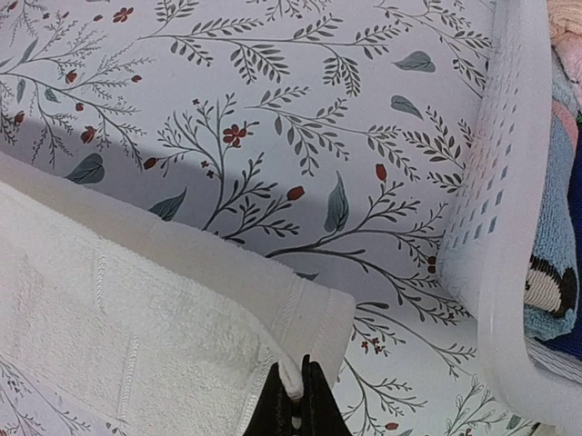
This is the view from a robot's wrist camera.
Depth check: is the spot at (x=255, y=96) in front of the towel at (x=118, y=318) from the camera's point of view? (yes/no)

No

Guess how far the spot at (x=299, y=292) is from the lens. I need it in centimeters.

12.9 cm

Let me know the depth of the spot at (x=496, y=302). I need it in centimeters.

5.9 cm

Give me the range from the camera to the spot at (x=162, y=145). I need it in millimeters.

164 mm

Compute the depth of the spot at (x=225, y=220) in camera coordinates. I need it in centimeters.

16.1 cm

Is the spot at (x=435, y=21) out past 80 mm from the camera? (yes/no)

Yes

